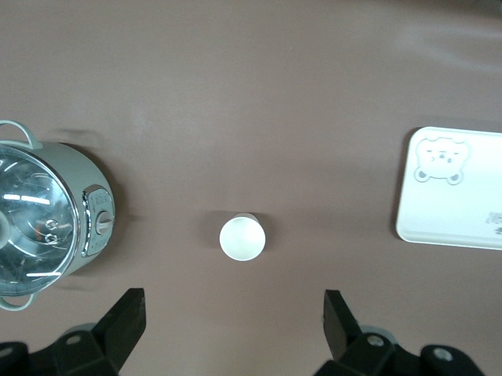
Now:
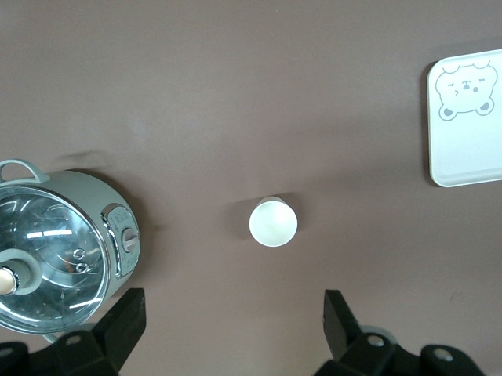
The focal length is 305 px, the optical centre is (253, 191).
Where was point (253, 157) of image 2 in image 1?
[239, 173]
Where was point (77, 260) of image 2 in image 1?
[48, 230]
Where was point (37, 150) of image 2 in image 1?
[36, 118]
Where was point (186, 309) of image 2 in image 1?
hidden
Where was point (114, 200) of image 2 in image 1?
[98, 181]
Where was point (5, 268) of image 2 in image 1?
out of view
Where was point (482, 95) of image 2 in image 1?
[454, 167]
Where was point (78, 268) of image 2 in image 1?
[47, 238]
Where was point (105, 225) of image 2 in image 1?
[84, 203]
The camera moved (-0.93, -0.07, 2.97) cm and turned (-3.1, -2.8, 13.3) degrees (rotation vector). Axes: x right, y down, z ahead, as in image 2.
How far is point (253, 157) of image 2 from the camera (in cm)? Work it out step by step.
Match in image 1: (239, 173)
Lens distortion: small
With the camera's turn undone = (239, 173) rotated by (3.1, 2.8, -13.3) degrees = (248, 159)
Disparity in x = 248 - 253 = -5 px, too small to triangulate
Estimated depth ≈ 55.0 cm
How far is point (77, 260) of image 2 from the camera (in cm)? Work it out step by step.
Match in image 1: (48, 230)
Lens distortion: small
With the camera's turn undone = (48, 230) rotated by (3.1, 2.8, -13.3) degrees = (82, 255)
Disparity in x = 82 - 77 = 5 px, too small to triangulate
Estimated depth ≈ 51.2 cm
